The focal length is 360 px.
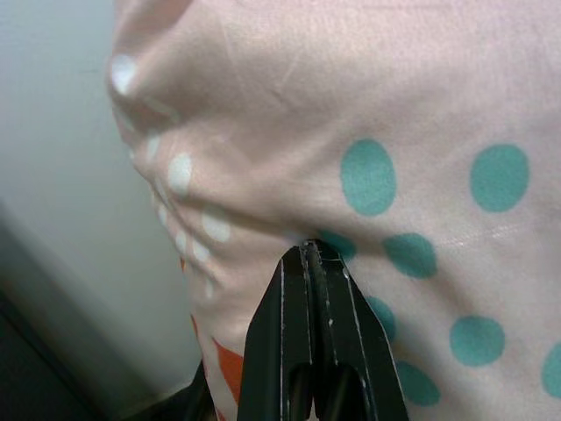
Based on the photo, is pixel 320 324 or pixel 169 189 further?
pixel 169 189

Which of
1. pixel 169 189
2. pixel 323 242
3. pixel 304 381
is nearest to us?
pixel 304 381

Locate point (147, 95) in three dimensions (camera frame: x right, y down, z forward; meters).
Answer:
(-0.046, -0.038, 0.120)

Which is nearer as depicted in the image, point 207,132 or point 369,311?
point 369,311

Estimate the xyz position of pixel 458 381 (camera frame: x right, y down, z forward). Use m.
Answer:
(0.045, 0.044, 0.091)

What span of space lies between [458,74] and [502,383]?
0.244 ft

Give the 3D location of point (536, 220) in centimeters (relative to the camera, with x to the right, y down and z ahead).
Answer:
(5.6, 0.2, 7.9)

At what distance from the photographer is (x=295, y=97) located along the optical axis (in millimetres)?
87

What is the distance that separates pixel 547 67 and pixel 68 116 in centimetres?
46.2

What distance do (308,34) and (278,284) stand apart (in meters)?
0.058

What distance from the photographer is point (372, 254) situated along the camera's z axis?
0.093 metres

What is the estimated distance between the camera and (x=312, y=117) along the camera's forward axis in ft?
0.286

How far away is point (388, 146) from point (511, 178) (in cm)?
2.7

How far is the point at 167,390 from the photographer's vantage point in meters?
0.854

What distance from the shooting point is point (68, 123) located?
0.415m

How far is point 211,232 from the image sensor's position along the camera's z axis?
0.409 ft

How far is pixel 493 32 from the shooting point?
0.072 m

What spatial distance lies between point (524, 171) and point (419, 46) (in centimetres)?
3.5

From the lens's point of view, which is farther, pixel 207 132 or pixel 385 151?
pixel 207 132

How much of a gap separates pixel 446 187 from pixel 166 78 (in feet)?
0.283

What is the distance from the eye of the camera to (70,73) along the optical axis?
38.9cm

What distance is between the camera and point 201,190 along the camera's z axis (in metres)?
0.118

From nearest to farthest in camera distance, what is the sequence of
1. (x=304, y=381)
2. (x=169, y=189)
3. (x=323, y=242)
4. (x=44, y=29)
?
(x=304, y=381) → (x=323, y=242) → (x=169, y=189) → (x=44, y=29)
